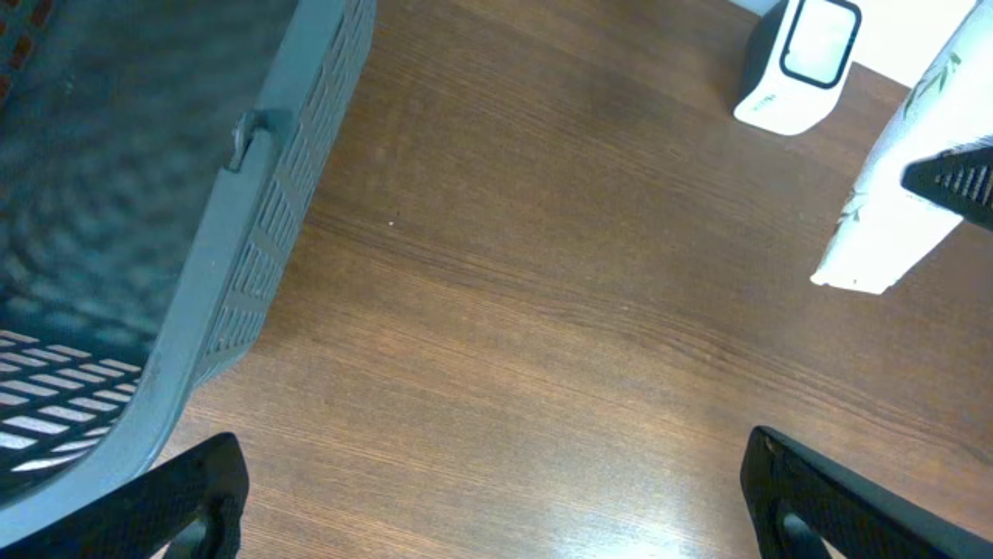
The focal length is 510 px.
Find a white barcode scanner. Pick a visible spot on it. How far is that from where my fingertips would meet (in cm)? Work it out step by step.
Where the fingertips would meet: at (492, 459), depth ≈ 9.5 cm
White barcode scanner: at (801, 44), depth ≈ 51.2 cm
Forward = object depth − fingertip depth = 51.2 − 9.5 = 41.7 cm
Right of the fingertips ≈ 31.3 cm
Down from the fingertips ≈ -27.7 cm
Distance = √(forward² + right² + down²) = √(41.7² + 31.3² + (-27.7)²) = 59.0 cm
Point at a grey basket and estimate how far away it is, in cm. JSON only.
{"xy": [152, 211], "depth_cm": 43.0}
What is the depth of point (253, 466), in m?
0.429
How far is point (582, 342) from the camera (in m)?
0.502
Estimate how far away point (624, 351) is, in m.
0.510
